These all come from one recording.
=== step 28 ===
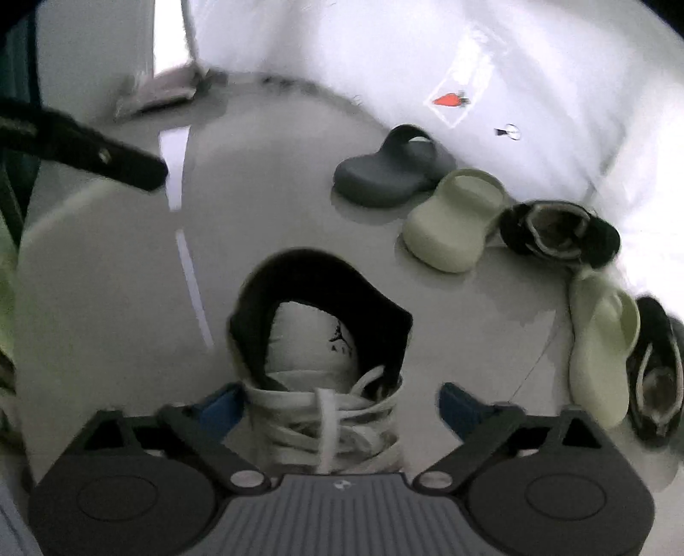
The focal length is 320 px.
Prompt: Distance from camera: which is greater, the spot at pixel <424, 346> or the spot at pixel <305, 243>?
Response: spot at pixel <305, 243>

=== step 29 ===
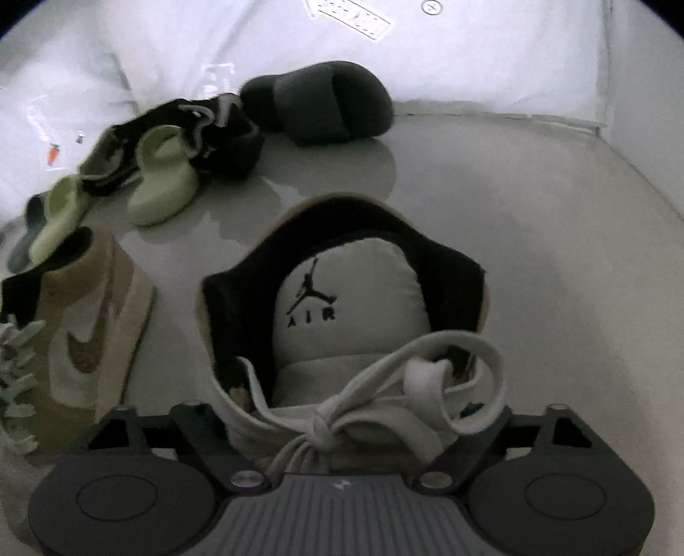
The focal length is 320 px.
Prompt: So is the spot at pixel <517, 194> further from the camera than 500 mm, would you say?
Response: No.

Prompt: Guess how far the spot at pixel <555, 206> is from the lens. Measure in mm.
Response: 257

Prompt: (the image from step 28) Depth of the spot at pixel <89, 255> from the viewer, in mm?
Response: 260

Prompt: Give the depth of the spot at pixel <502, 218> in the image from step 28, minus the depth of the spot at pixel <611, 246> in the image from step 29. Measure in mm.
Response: 158

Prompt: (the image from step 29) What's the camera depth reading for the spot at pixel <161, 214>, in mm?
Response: 310

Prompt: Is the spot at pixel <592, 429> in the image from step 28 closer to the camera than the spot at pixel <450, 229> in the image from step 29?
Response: Yes.

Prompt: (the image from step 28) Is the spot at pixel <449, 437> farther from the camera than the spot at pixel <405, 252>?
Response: No.

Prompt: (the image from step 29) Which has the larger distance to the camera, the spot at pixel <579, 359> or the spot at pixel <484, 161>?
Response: spot at pixel <484, 161>

